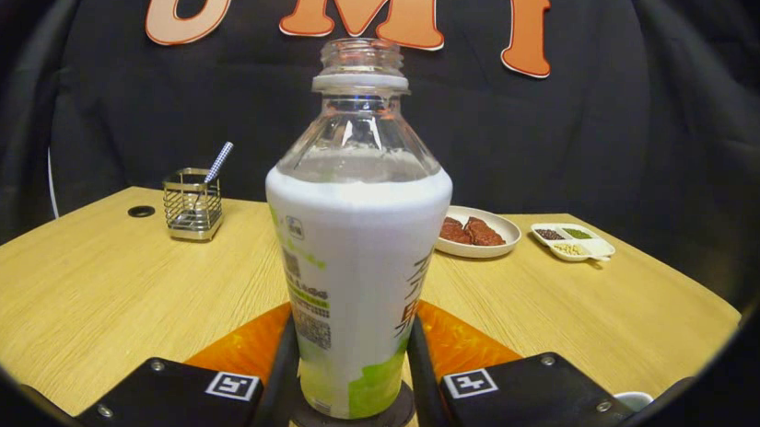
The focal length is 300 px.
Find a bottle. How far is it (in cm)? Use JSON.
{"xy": [359, 184], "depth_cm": 7.6}
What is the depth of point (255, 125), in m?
0.625
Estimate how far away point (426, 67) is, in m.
0.615
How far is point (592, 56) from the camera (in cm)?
63.6
